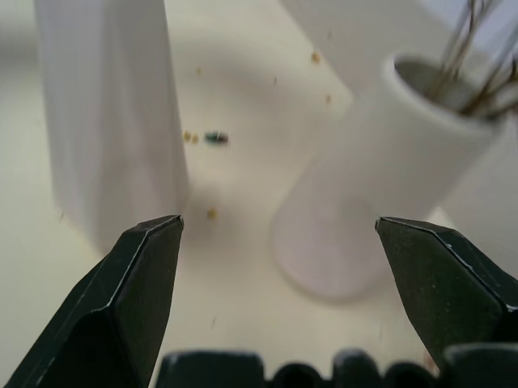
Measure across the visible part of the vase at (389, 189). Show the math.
True span ≈ 6.3 cm
Endpoints: (330, 143), (425, 217)
Span in the image = √((425 - 330)² + (217 - 143)²) = 120 px
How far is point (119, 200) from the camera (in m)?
0.17
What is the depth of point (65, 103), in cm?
13.7
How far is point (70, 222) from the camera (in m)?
0.20
